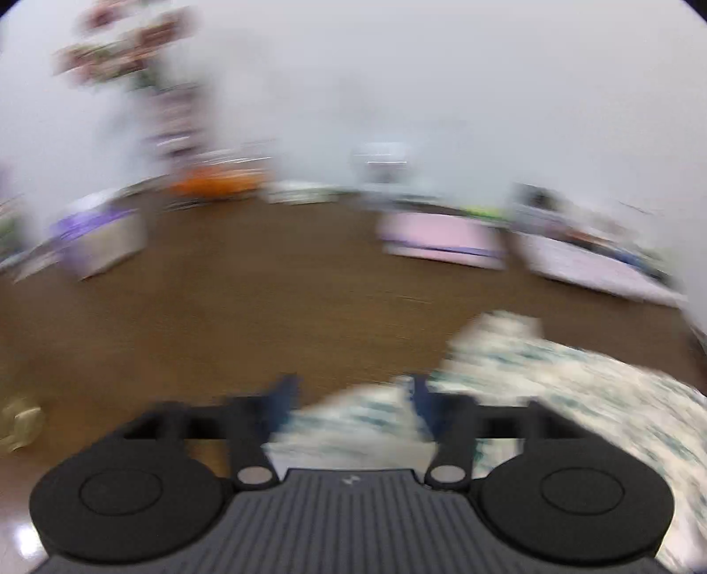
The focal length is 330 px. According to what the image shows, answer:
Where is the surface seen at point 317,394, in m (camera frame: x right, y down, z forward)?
(-0.029, 0.079, 0.269)

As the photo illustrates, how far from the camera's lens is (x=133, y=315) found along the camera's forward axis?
326mm

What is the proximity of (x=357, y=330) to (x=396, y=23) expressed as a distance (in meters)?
0.54

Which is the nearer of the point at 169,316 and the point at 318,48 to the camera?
the point at 169,316

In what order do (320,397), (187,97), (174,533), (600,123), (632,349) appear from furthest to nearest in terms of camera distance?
1. (187,97)
2. (600,123)
3. (632,349)
4. (320,397)
5. (174,533)

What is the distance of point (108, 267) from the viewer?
1.295ft

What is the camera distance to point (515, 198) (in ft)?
1.94

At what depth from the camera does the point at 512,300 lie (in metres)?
0.38

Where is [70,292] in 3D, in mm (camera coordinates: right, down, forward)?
(-408, -11, 350)

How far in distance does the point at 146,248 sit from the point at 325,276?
0.29m

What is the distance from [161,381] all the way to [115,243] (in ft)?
0.87

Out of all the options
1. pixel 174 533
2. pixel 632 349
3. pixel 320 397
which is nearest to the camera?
pixel 174 533

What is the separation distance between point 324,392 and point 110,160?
0.89 meters

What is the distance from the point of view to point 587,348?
31.5cm

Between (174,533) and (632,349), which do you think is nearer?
(174,533)

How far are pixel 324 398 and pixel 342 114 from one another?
1.749ft

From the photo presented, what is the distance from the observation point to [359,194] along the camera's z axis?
608 millimetres

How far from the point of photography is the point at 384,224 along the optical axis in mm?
512

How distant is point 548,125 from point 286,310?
578mm

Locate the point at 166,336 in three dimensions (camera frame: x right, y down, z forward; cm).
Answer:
(-19.4, 3.9, 30.6)

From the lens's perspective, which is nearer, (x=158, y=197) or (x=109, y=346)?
(x=109, y=346)

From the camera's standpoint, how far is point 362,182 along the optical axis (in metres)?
0.65

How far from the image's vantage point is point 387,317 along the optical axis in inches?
13.67
